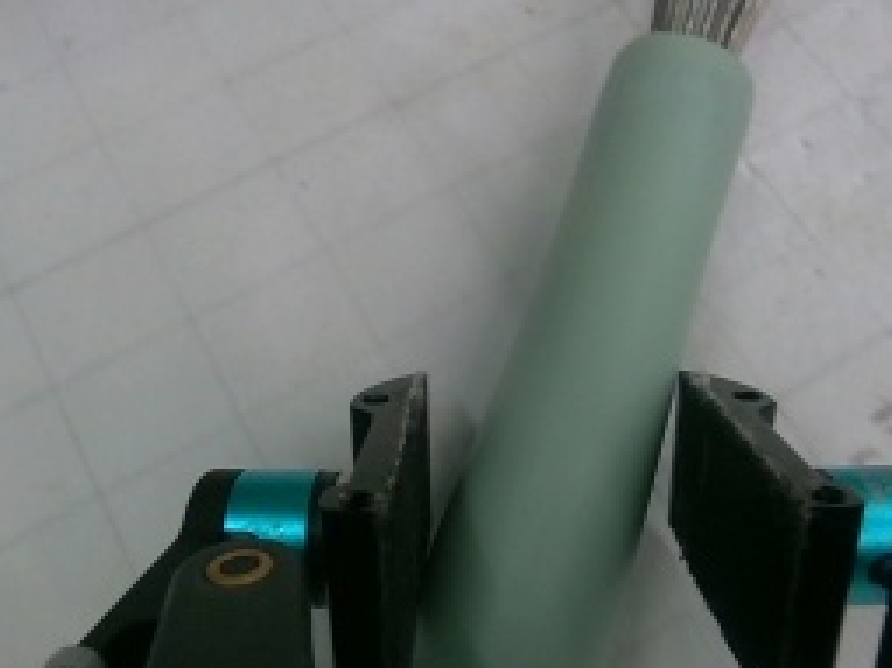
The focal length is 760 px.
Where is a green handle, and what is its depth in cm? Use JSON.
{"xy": [540, 533], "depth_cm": 7.8}
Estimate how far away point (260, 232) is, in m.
0.13
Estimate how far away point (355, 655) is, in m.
0.07
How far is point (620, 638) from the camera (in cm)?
10.7
